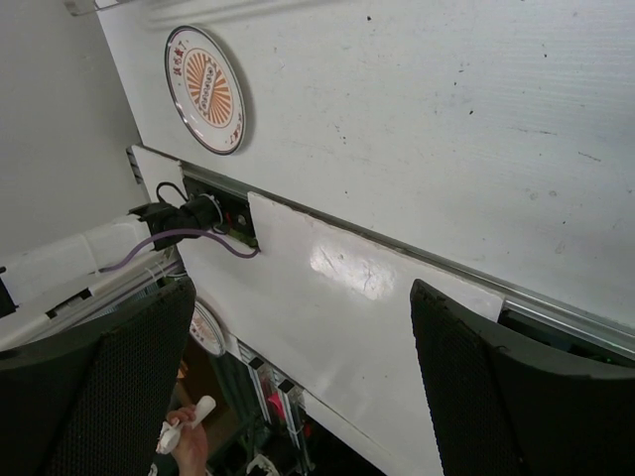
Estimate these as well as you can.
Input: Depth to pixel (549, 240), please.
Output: 34.4 cm.
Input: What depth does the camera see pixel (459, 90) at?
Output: 33.2 cm.
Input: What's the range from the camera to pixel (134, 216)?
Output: 60.6 cm.
